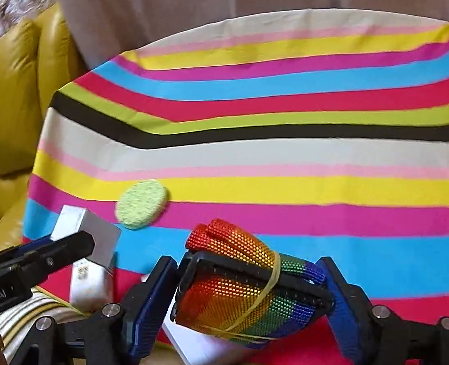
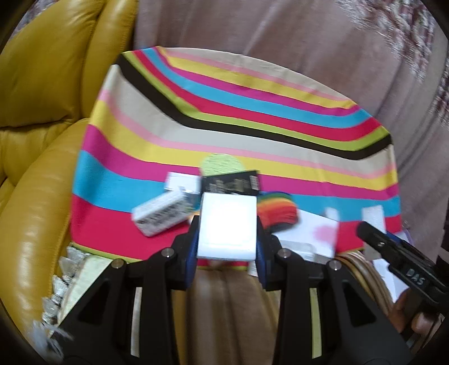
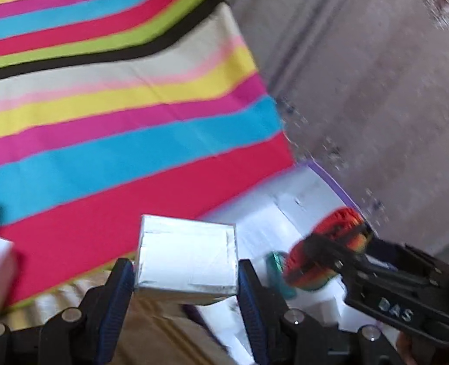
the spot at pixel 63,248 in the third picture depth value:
17.5 cm
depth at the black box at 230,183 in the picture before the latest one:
23.0 cm
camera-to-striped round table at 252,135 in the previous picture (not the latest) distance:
41.7 cm
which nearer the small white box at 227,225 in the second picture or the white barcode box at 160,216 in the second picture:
The small white box
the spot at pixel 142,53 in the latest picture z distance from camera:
41.2 cm
